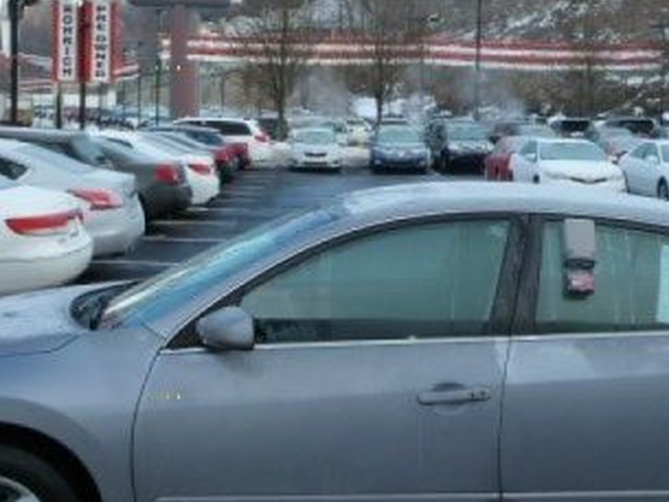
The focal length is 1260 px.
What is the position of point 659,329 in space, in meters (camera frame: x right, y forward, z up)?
(1.09, 4.20, -0.27)

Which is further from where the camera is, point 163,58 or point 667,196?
point 163,58

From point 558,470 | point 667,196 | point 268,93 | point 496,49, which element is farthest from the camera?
point 496,49

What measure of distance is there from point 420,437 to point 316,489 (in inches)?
14.6

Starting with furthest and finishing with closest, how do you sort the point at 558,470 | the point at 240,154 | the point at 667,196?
the point at 240,154, the point at 667,196, the point at 558,470

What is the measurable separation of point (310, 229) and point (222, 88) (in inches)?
2879

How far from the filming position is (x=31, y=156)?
13.9 m

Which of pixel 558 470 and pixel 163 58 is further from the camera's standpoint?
pixel 163 58

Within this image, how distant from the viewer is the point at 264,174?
35.4 metres

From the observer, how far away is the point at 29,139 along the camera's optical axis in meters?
16.4

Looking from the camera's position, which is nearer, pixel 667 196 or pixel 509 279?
pixel 509 279

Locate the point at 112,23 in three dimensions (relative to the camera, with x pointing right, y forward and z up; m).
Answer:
(-6.84, 38.93, 7.06)

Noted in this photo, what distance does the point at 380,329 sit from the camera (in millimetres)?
4220

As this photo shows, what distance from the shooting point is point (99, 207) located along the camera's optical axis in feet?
44.8

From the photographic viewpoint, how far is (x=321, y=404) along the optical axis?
4.11 m

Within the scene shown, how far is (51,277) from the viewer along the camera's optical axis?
1051cm

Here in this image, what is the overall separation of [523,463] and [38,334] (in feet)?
5.58

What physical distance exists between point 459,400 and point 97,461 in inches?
46.0

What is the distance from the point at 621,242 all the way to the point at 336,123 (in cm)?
5085

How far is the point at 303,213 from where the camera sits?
4.90 meters

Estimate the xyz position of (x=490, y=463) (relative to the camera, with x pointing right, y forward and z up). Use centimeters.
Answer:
(50, 409, -68)

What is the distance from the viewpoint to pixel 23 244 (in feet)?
34.0

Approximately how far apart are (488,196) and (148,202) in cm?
1423
